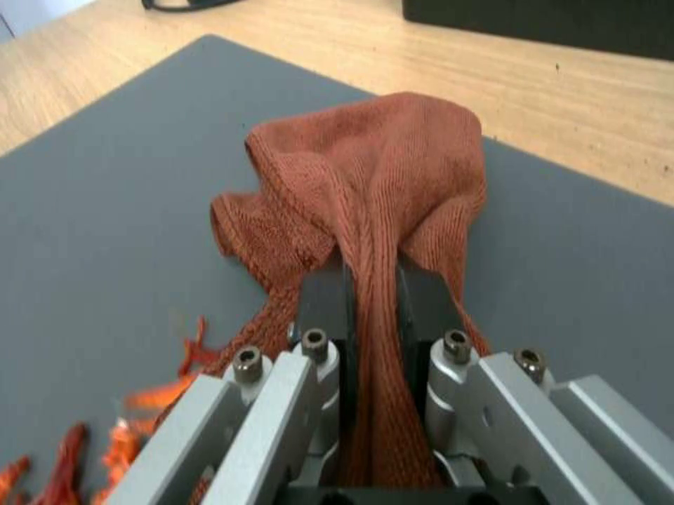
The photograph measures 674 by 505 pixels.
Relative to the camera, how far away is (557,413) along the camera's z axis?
0.063 m

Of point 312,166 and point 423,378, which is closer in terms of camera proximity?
point 423,378

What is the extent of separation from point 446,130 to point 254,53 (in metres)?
0.236

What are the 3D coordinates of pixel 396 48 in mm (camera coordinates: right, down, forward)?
(50, -133, 296)

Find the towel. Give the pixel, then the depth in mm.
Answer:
[373, 190], 138 mm

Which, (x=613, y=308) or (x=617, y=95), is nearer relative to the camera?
(x=613, y=308)

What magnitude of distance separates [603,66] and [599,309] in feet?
0.553

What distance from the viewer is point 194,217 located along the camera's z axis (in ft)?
0.687

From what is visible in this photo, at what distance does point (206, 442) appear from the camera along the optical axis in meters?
0.067

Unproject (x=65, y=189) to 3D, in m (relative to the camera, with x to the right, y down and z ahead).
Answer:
(-0.202, -0.035, 0.250)

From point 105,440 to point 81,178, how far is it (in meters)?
0.181

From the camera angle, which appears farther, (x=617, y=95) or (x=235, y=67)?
(x=235, y=67)

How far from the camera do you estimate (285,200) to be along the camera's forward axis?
149mm

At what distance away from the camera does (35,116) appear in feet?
1.095

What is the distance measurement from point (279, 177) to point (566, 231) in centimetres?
13.7

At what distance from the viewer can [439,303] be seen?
10.0cm

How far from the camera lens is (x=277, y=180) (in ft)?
0.499

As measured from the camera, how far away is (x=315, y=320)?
9.4cm
